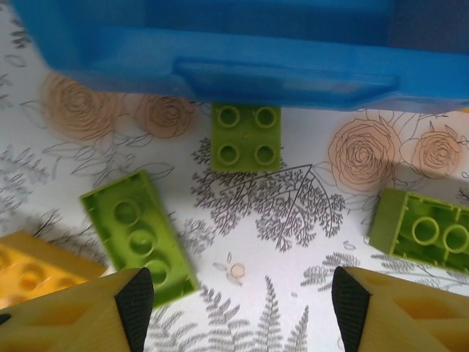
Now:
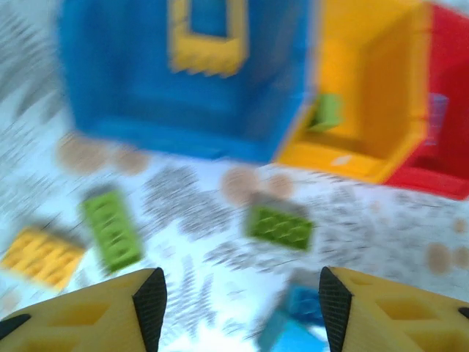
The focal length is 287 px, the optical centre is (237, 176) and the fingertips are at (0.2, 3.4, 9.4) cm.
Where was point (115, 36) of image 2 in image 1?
out of view
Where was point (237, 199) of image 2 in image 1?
[356, 178]
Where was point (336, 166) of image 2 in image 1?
out of view
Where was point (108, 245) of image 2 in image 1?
[136, 264]
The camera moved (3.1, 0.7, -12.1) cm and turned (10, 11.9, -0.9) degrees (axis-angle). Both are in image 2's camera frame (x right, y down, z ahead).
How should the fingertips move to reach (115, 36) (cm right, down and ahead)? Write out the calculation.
Same point in image 1: out of view, so can't triangulate
Depth by eye ~ 23.9 cm
Right of the camera ~ -10.3 cm
Down from the camera ~ -11.8 cm
From the fingertips = (right, down, depth) - fingertips = (-10.3, -11.8, 23.9) - (0.2, 3.4, 9.4) = (-10.5, -15.2, 14.5) cm
Between the fingers? no
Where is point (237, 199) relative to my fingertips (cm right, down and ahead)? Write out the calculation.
Same point in image 1: (356, 178)
Lens distortion: small
Corrected for the turn = (356, 178) rotated by (-10, -11.9, 0.9) degrees = (292, 229)
Parallax in x = 292 - 237 = 55 px
Pixels from centre = 292 - 237 = 55 px
Depth = (focal length * move right - pixels from centre * move ahead) / parallax = (287 * 3.1 - 55 * (-12.1)) / 55 = (889.7 - (-665.5)) / 55 = 1555.2 / 55 = 28.3 cm
Right of the camera = (x - centre x) * depth / focal length = (237 - 237) * 28.3 / 287 = 0.0 cm
Down from the camera = (y - centre y) * depth / focal length = (199 - 176) * 28.3 / 287 = 2.3 cm
From the fingertips = (right, down, depth) - fingertips = (0.0, 2.3, 28.3) - (0.2, 3.4, 9.4) = (-0.2, -1.1, 18.9) cm
Between the fingers? no
